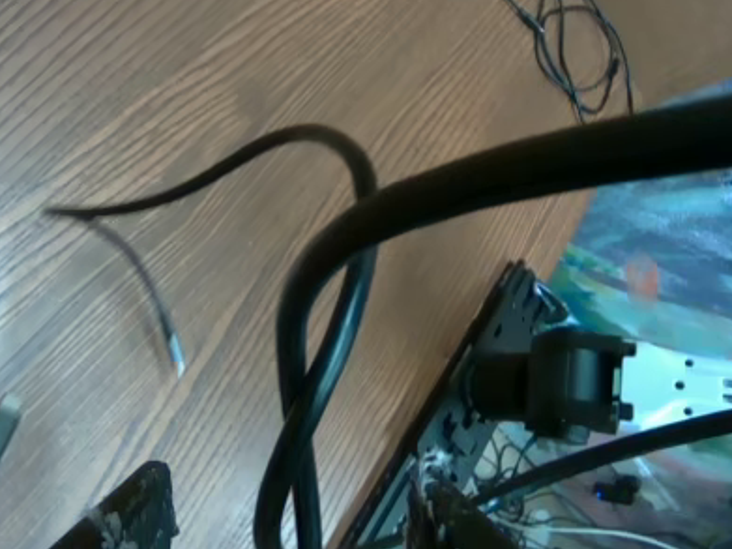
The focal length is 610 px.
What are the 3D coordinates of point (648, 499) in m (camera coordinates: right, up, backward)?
(0.769, -0.617, -1.745)

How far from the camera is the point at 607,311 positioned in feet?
4.308

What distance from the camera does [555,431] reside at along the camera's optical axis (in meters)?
0.470

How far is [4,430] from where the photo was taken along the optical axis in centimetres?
36.8

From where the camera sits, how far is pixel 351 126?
581mm

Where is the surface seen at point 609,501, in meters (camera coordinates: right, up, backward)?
(0.669, -0.629, -1.755)

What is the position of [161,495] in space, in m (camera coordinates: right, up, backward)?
(-0.029, -0.032, -0.084)

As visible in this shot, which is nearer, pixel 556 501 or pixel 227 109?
pixel 227 109

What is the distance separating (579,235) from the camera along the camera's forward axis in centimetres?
120.4

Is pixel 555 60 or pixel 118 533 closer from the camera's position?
pixel 118 533

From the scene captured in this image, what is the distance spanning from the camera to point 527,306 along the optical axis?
2.157 feet

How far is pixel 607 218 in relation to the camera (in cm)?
114.2

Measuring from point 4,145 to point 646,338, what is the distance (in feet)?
4.081

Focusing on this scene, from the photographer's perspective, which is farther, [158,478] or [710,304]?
[710,304]

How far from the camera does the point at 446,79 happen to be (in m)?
0.671

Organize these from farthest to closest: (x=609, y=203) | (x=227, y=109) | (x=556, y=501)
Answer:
1. (x=556, y=501)
2. (x=609, y=203)
3. (x=227, y=109)

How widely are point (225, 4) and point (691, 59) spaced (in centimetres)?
65.4

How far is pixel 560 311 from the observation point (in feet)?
2.231

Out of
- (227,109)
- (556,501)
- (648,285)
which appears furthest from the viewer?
(556,501)

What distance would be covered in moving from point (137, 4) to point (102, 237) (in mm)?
192

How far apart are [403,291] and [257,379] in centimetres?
17.6

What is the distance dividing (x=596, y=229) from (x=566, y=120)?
428mm

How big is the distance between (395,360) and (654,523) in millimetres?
1511
